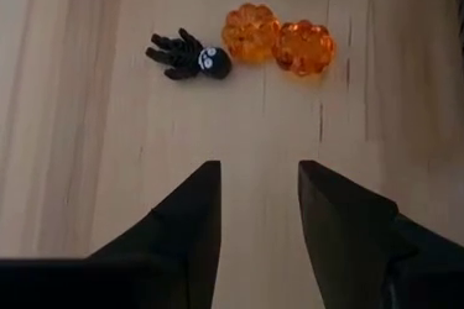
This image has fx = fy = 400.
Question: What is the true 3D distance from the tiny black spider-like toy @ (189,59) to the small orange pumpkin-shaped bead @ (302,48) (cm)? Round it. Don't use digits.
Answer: four centimetres

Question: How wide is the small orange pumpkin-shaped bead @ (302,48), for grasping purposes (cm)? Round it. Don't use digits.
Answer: two centimetres

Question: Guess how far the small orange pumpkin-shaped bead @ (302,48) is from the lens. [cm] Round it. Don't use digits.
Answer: fifteen centimetres

